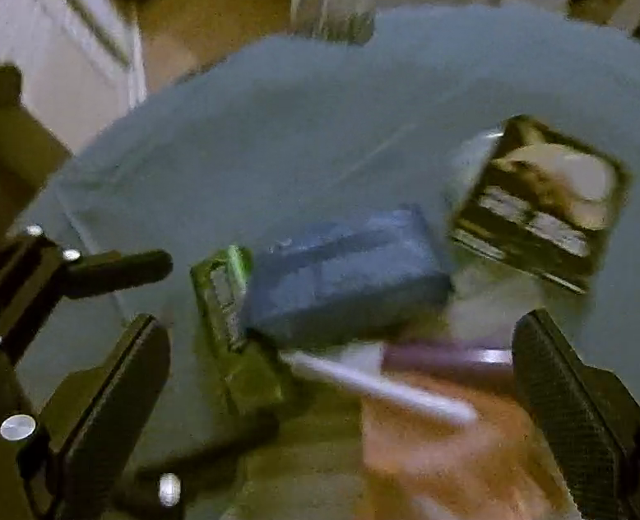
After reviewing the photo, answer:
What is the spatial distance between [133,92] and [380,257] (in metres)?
1.42

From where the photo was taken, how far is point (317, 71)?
292 mm

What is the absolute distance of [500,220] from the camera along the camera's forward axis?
0.663ft

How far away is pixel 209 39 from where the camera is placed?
1407mm

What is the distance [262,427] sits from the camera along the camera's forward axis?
0.691 feet

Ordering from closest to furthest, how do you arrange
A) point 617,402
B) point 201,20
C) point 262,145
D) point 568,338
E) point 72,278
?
point 617,402, point 568,338, point 72,278, point 262,145, point 201,20

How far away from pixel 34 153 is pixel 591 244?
0.89m

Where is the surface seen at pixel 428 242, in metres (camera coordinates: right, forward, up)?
(0.044, 0.204, 0.007)

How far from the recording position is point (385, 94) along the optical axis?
0.26 metres

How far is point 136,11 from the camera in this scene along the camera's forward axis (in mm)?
1751

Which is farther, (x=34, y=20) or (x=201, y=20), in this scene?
(x=201, y=20)

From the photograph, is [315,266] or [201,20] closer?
[315,266]

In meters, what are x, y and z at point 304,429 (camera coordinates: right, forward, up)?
(-0.007, 0.205, -0.071)

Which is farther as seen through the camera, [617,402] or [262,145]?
[262,145]

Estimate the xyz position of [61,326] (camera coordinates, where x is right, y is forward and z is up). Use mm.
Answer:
(-161, 288, -45)

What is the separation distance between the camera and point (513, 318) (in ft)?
0.62

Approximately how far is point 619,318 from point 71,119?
3.358 ft

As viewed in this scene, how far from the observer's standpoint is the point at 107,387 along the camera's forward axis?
0.09 metres

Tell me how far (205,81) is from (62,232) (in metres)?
0.15

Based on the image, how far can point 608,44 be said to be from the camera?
8.61 inches

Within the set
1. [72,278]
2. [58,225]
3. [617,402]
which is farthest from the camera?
[58,225]

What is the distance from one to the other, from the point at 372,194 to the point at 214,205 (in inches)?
3.64

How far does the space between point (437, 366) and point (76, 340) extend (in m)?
0.21
